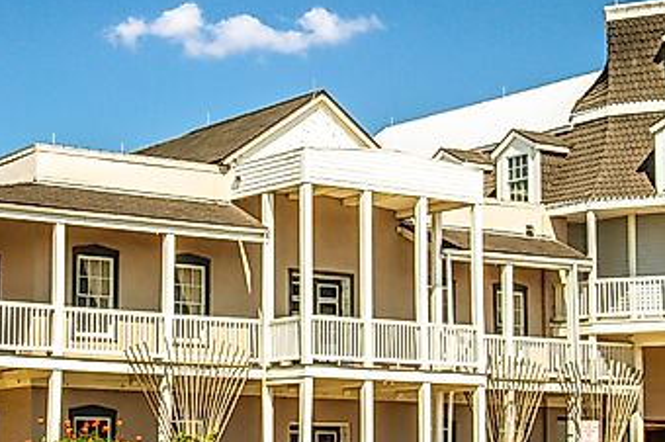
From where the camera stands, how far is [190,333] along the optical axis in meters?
36.2

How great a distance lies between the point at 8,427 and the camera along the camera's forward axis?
36.6m

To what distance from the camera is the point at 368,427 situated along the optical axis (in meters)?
36.0

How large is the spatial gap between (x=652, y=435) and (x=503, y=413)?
24.1 ft

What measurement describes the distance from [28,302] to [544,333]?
15041 millimetres

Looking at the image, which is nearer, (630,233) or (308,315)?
(308,315)

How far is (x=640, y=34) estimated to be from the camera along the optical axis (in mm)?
46942

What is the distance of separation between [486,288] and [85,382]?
12406 mm

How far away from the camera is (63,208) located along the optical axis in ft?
112

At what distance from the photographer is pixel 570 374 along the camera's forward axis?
4147 centimetres

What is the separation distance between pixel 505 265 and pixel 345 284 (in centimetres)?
417

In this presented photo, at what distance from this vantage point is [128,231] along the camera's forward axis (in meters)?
37.2

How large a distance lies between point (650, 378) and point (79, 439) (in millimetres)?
18704

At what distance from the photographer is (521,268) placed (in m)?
45.1

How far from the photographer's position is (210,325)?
36.6 m

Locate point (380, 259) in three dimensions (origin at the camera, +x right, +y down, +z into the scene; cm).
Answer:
(115, 92, 4155)

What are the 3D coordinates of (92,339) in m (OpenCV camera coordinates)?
(-4.92, 2.43, 35.04)

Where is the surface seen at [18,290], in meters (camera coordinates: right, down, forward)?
(-6.79, 1.50, 36.83)

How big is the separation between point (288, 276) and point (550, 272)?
8.84m
